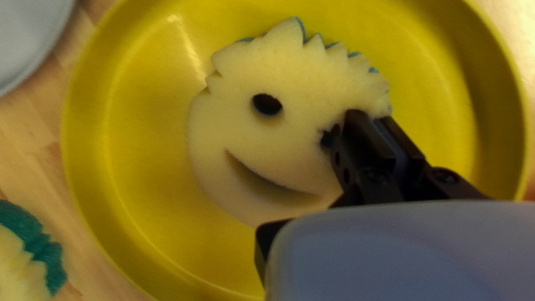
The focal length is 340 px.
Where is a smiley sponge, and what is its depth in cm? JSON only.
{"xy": [288, 81], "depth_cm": 15.4}
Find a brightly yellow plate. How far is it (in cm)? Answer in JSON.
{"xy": [375, 2], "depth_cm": 16.6}
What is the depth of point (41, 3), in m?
0.198
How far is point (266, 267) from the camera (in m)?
0.086
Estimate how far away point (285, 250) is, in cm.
7.3
